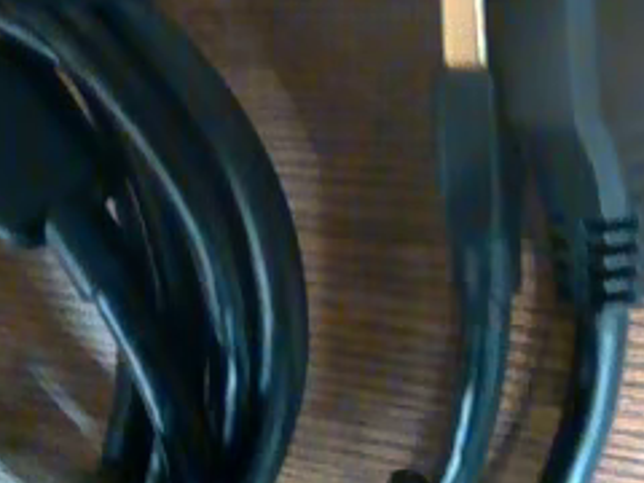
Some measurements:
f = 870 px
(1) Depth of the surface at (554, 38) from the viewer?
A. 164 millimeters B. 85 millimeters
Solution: B. 85 millimeters
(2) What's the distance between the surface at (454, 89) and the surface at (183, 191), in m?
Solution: 0.031 meters
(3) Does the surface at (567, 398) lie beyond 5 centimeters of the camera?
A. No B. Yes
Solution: B. Yes
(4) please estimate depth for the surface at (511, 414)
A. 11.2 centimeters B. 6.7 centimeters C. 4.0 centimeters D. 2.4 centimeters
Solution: A. 11.2 centimeters
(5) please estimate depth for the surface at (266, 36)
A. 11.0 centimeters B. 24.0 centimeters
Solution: A. 11.0 centimeters
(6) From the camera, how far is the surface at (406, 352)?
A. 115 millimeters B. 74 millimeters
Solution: A. 115 millimeters
